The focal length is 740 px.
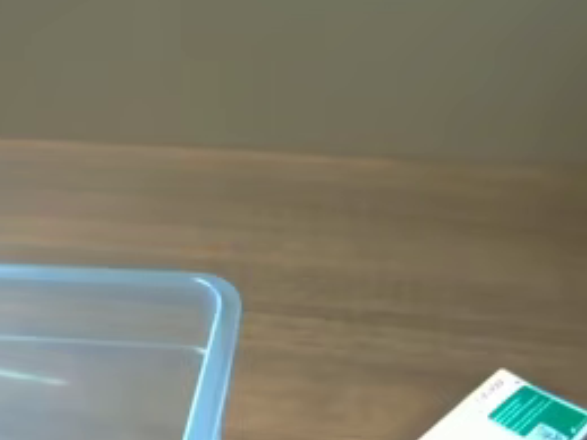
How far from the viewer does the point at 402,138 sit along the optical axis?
0.625 metres

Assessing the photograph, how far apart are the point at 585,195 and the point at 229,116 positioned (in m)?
0.304

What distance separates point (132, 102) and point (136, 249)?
0.192 m

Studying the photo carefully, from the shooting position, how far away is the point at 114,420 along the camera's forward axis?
1.083ft

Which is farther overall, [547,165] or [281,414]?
[547,165]

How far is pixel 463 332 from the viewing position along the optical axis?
422mm

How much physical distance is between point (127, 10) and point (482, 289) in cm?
36.6

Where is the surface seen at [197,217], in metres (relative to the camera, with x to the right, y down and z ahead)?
(-0.070, -0.002, 0.545)

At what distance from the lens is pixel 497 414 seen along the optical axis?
0.328 metres

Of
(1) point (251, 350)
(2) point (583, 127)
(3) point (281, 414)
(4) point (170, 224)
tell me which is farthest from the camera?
(2) point (583, 127)

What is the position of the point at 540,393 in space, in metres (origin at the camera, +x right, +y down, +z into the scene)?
(0.115, 0.080, 0.339)

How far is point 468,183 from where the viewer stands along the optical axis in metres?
0.588

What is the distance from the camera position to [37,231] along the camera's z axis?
20.75 inches

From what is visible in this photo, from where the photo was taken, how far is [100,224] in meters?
0.536

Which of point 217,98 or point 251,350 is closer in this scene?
point 251,350

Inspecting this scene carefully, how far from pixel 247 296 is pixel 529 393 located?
18.1 centimetres

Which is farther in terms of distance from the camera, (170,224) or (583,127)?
(583,127)

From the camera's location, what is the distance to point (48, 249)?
0.505 meters

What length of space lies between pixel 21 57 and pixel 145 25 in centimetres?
12.0

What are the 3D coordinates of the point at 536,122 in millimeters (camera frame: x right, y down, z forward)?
(203, -81, 601)

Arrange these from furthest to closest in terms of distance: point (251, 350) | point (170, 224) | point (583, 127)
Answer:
point (583, 127)
point (170, 224)
point (251, 350)

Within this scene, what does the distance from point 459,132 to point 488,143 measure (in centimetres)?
2.7

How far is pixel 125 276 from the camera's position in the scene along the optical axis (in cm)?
28.3
